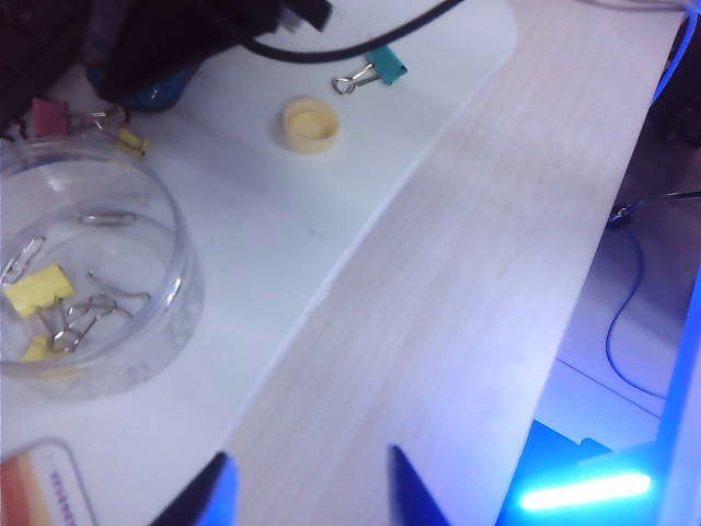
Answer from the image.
(1) Is pixel <290, 313> at a shallower depth than pixel <515, 63>? Reply YES or NO.
Solution: YES
(2) Is pixel <463, 79> in excess of 83 cm from the lens? Reply YES or NO.
Solution: NO
(3) How far is pixel <61, 213> from me, looking through this camera? Answer in cm. Digits only.
Solution: 26
(4) Tell me the distance between pixel <463, 79> and pixel <65, 41>. Answer in cm. Digits only.
Solution: 25
